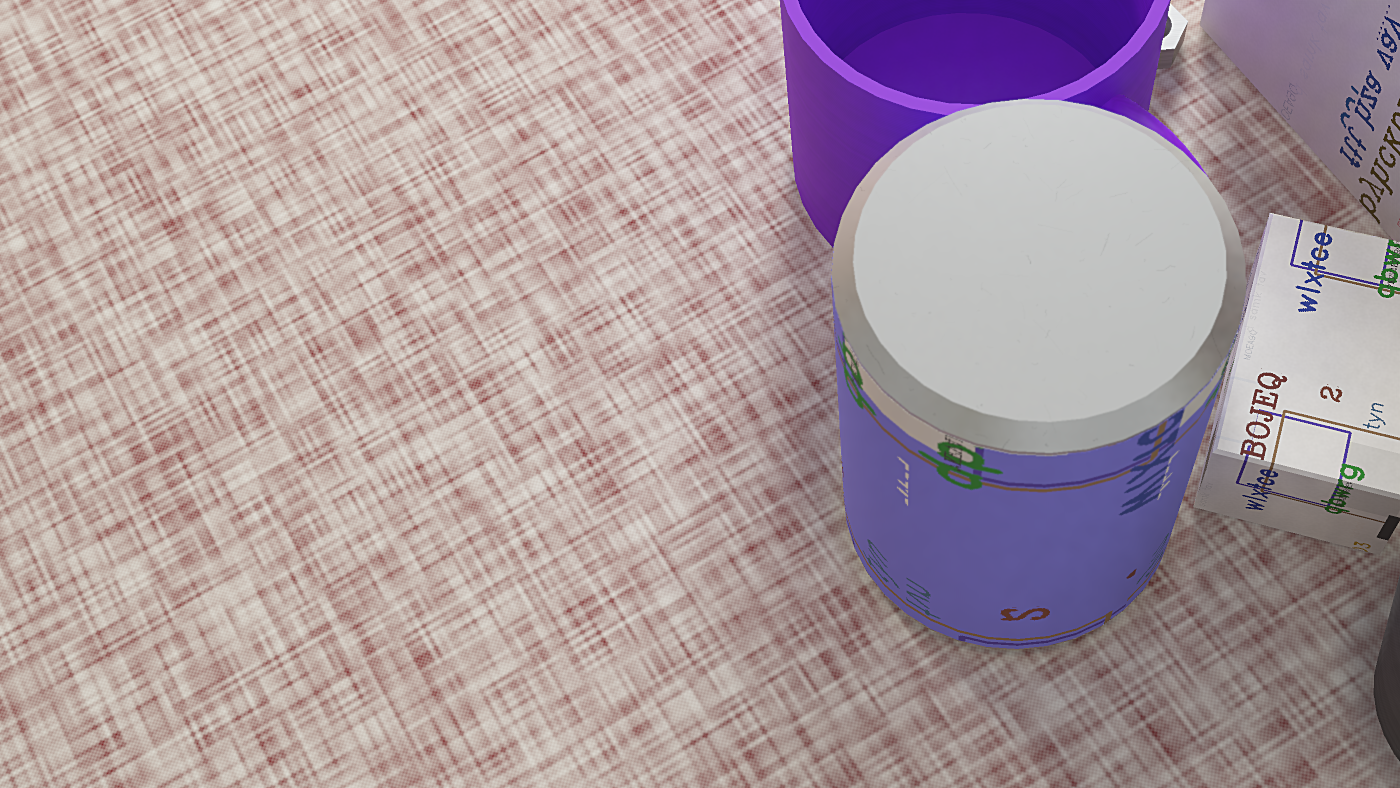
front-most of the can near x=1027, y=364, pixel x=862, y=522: can near x=1027, y=364
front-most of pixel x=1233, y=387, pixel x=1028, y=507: pixel x=1028, y=507
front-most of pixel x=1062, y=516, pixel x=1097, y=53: pixel x=1062, y=516
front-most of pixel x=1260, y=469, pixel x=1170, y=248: pixel x=1170, y=248
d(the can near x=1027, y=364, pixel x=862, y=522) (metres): 0.09
